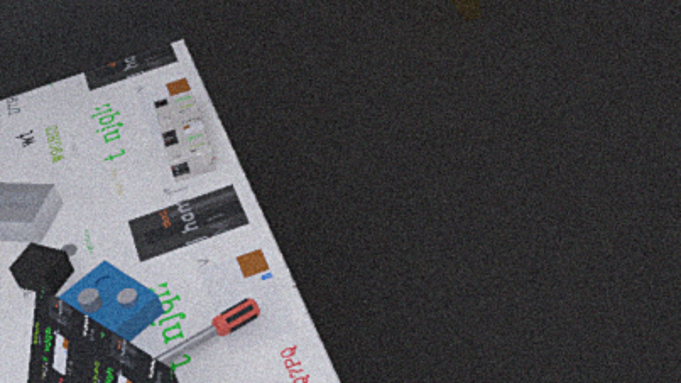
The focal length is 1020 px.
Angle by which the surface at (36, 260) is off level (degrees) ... 0 degrees
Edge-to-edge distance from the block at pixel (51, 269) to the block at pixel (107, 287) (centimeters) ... 2.7 cm
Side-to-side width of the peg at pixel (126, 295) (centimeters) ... 1.7 cm
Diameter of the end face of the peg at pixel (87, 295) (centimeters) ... 1.8 cm
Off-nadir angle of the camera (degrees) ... 48 degrees
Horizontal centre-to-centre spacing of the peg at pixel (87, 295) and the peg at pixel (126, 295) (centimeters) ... 3.4 cm
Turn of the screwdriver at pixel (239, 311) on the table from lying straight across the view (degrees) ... 33 degrees
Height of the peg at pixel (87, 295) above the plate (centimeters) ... 1.2 cm
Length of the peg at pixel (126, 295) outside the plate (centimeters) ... 0.7 cm
